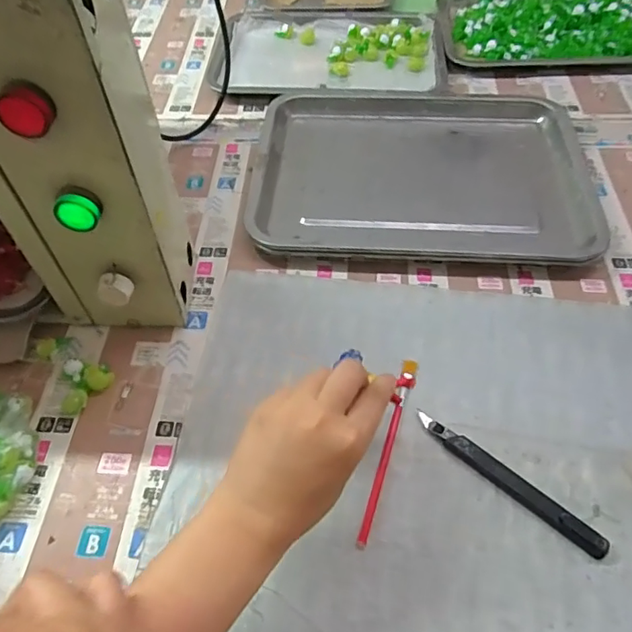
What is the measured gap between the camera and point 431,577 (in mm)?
345

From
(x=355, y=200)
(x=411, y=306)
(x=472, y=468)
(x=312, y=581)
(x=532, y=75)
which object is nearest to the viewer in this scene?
(x=312, y=581)

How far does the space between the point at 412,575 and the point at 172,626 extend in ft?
0.573

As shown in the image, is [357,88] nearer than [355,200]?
No

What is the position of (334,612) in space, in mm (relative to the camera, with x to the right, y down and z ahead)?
(12, 190, 331)

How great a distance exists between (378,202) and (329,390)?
321 millimetres

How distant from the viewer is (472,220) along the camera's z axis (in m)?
0.541

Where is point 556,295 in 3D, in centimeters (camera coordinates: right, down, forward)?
(22.4, -1.9, 48.0)

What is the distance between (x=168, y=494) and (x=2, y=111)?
0.268 m

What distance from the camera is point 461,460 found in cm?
38.8

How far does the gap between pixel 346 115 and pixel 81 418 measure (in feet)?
1.487

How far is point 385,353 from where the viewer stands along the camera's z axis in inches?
17.57

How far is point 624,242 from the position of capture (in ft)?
1.695

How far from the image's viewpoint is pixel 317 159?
23.31 inches

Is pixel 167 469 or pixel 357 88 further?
pixel 357 88

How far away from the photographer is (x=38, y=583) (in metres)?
0.221

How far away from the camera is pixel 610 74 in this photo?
0.681 m

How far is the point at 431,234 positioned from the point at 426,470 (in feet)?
0.805

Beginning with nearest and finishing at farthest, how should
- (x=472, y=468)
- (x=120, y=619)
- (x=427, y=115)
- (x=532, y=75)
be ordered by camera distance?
(x=120, y=619) < (x=472, y=468) < (x=427, y=115) < (x=532, y=75)

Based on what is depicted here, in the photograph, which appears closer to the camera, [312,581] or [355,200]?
[312,581]

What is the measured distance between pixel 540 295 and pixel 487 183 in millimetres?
153

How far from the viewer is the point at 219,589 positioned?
251mm

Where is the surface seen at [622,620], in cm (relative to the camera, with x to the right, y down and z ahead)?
(19.4, 19.3, 32.7)
